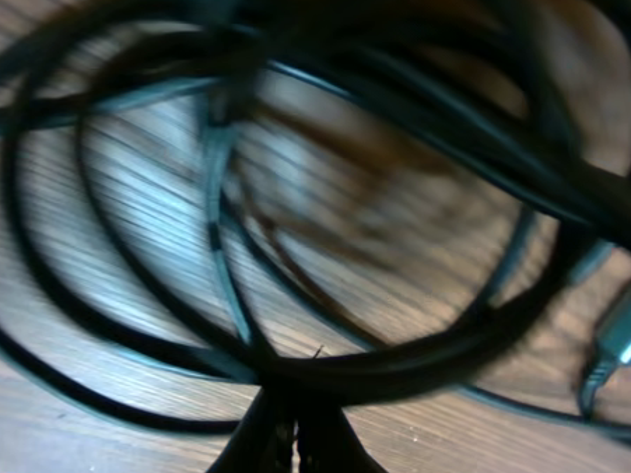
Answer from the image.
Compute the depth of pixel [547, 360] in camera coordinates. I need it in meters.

0.140 m

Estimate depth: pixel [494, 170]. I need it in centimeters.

9.7 cm

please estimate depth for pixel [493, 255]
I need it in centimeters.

11.5 cm

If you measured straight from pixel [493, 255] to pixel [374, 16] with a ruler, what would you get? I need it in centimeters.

6.4 cm

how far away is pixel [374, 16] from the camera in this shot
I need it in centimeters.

8.3 cm

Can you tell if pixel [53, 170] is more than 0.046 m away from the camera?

yes

